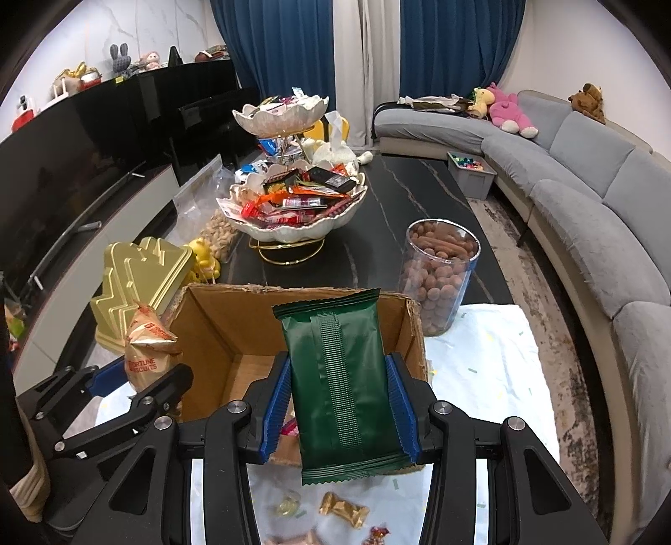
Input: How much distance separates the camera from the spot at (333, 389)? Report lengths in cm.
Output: 11.0 centimetres
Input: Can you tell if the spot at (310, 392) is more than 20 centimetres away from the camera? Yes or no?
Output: no
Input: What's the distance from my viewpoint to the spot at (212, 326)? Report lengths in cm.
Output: 29.2 centimetres
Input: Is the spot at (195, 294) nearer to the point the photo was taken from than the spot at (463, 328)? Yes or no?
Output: yes
